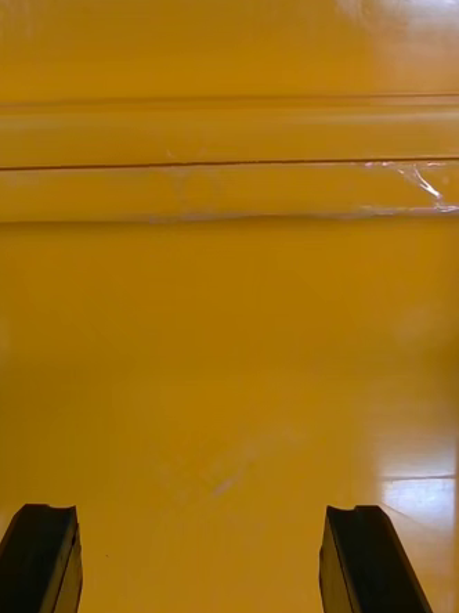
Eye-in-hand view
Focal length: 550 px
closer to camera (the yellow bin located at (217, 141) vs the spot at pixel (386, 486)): yellow bin located at (217, 141)
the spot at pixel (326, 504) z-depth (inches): 10.8
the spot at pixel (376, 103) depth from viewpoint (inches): 8.4
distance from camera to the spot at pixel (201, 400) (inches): 9.9
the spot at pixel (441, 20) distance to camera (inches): 8.0
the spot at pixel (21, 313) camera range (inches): 9.2
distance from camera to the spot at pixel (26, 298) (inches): 9.1
